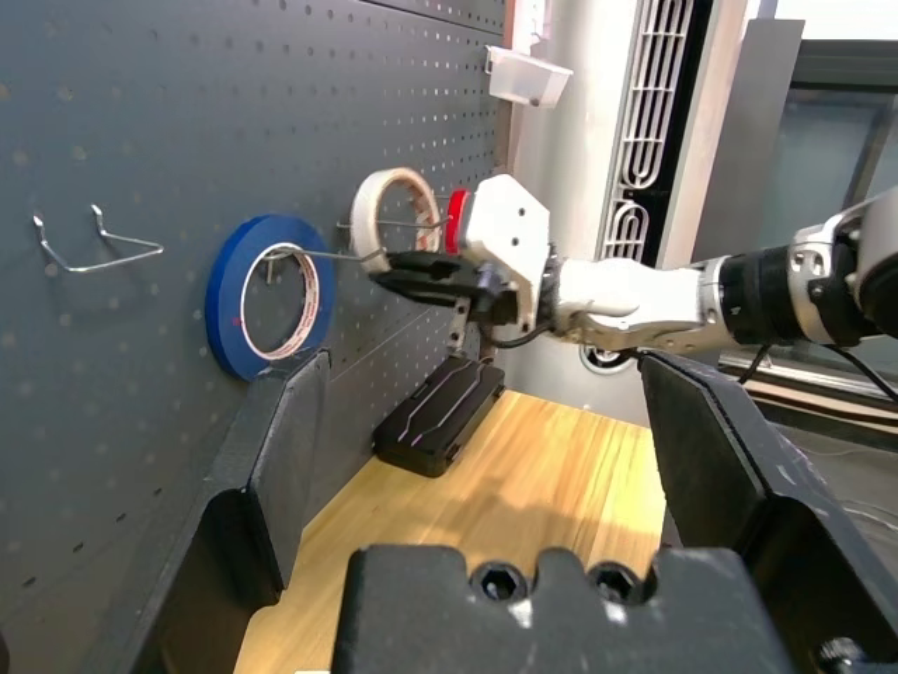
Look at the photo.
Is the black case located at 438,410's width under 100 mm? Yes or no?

yes

